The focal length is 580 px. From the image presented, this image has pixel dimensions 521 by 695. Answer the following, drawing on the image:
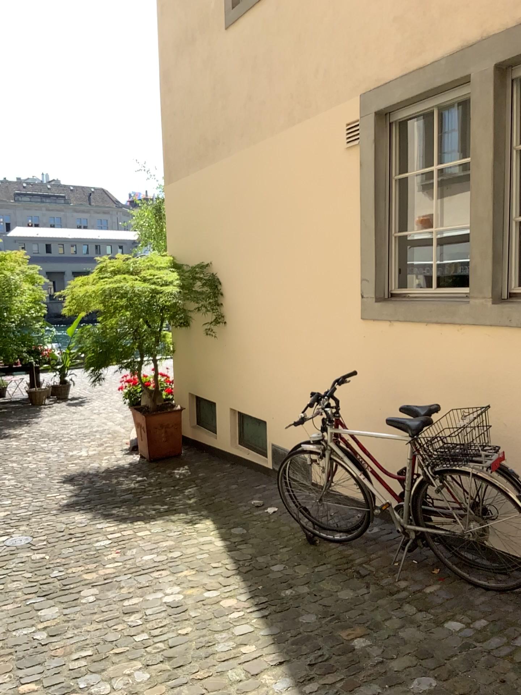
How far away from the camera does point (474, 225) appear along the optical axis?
3221 mm

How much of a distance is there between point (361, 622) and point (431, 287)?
237 centimetres

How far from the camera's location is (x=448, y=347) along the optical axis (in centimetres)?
350

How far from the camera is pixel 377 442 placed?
13.5ft

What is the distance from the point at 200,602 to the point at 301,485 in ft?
5.64

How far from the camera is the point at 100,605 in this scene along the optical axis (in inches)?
122

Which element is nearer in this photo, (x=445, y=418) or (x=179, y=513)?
(x=445, y=418)

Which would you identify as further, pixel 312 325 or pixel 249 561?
pixel 312 325

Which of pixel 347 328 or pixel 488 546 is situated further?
pixel 347 328

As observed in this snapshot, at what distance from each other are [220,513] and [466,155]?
307cm

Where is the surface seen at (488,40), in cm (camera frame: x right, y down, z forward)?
(121, -162, 308)

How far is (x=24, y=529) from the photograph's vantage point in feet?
14.1

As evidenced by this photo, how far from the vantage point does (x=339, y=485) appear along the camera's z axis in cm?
451

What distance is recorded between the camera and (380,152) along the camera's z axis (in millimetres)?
4020

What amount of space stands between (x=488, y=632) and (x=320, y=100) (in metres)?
3.65

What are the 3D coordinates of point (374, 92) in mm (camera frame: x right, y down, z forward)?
(744, -1667, 3816)

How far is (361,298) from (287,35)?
2.29m

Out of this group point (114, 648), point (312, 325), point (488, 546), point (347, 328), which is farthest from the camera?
point (312, 325)

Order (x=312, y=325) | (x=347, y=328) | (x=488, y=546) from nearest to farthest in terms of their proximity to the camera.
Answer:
(x=488, y=546) → (x=347, y=328) → (x=312, y=325)

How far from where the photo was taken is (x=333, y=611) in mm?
2889

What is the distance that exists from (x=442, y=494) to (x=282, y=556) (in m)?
1.05

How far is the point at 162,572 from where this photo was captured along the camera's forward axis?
136 inches

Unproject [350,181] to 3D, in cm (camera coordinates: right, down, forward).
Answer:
(65, -120, 425)
